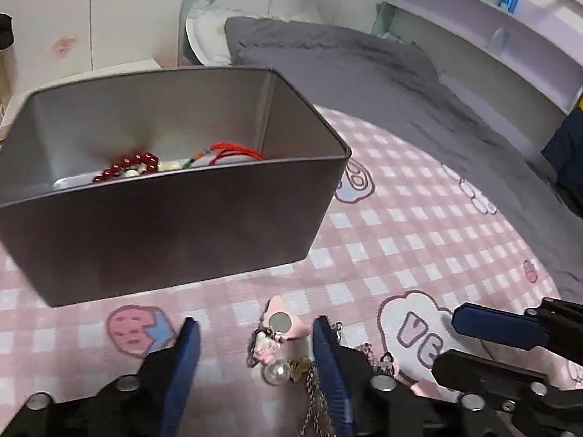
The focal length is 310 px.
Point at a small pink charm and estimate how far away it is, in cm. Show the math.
Location: (286, 327)
Edges: (267, 306), (296, 338)
Size in the image = sqrt((296 - 267)^2 + (338 - 306)^2) = 43 px
Actual size: about 2.0 cm
Distance from the camera = focal length * actual size / size in the image = 310 * 2.0 / 43 = 14.4 cm
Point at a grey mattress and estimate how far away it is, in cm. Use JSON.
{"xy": [376, 81], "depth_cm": 91.5}
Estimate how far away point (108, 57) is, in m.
0.995
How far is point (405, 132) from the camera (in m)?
0.729
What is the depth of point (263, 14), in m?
1.142
